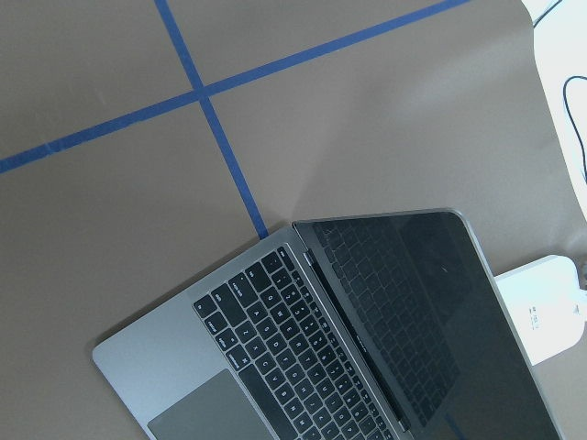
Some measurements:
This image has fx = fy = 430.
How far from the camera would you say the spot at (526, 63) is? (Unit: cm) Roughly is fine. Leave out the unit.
51
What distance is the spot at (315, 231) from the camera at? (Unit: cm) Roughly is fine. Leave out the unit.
40
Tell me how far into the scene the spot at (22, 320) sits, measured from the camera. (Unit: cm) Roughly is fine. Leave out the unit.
35
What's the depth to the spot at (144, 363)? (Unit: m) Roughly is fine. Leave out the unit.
0.38
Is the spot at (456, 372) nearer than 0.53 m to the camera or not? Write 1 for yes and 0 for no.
1
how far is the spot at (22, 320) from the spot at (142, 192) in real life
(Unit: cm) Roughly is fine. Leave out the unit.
14
